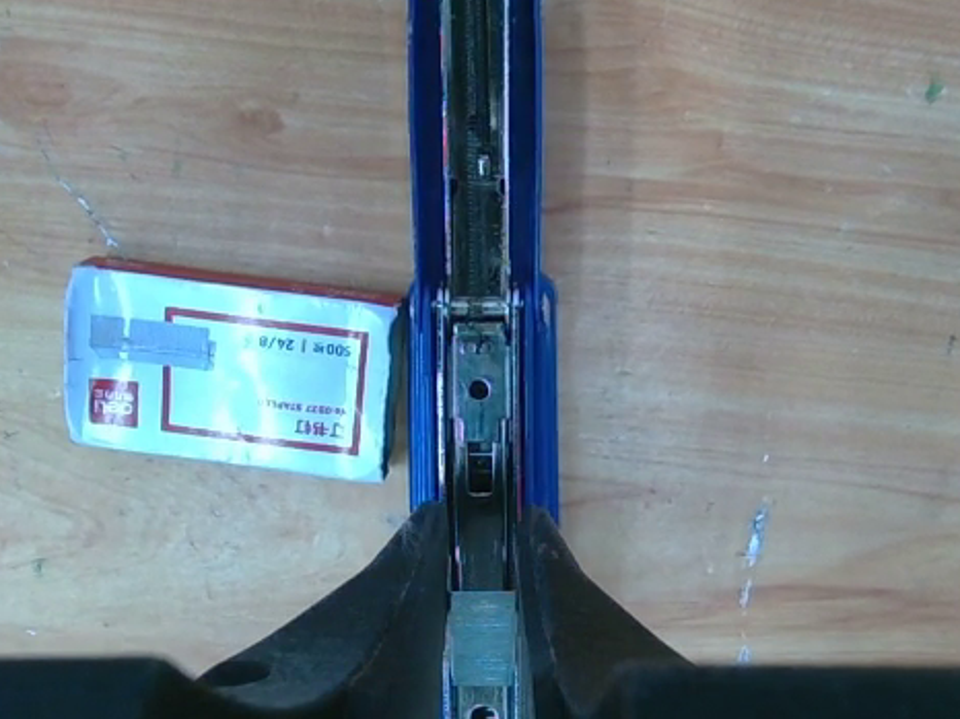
The physical width of the white carton comes out to 0.04 m.
The length of the white carton is about 0.07 m.
